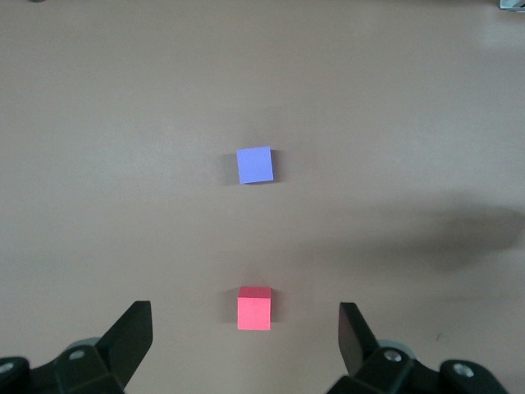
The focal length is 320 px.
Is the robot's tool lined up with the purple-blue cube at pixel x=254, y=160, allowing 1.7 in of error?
no
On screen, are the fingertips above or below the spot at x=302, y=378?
above
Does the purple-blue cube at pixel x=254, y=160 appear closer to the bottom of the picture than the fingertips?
no
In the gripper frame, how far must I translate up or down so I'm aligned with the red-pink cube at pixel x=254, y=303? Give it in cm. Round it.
down 16 cm
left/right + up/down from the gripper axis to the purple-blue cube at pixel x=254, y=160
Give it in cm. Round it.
left 1 cm, then up 10 cm
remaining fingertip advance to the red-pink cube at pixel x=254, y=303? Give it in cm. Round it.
around 41 cm
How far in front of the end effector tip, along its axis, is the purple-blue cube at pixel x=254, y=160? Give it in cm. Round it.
around 41 cm
